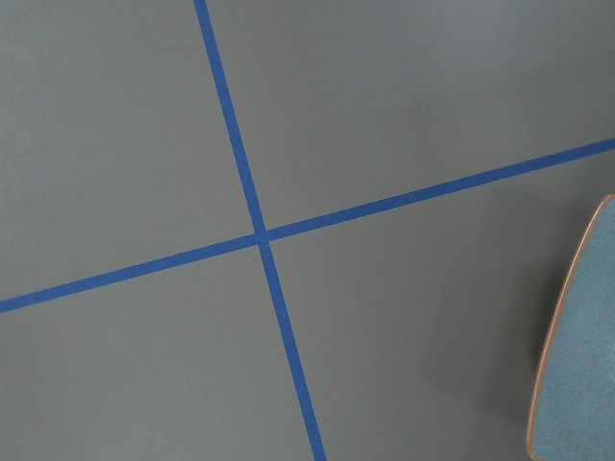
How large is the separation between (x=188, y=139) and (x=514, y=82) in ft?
0.966

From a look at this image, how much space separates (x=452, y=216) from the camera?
0.393 m

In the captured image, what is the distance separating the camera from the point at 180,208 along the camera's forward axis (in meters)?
0.389

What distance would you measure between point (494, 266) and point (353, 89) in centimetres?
20.0

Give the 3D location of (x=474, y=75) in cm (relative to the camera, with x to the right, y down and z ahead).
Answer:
(14.9, -14.0, 39.9)

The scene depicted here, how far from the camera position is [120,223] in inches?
15.24

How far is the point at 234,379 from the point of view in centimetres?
38.4

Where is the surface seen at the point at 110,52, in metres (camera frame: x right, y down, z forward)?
(-0.174, -0.159, 0.393)

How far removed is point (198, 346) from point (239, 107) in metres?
0.212

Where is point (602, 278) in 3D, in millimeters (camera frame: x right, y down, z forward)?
(227, 35, 341)

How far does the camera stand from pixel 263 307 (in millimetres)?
387

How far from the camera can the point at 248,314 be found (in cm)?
38.6

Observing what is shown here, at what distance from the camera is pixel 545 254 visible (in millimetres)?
393

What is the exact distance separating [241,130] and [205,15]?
10.8 centimetres

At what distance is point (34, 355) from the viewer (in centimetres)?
38.1

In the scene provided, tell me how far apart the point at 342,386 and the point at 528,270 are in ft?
0.632

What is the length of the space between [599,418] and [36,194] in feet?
1.623

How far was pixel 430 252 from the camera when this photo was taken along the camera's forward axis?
39.2 cm
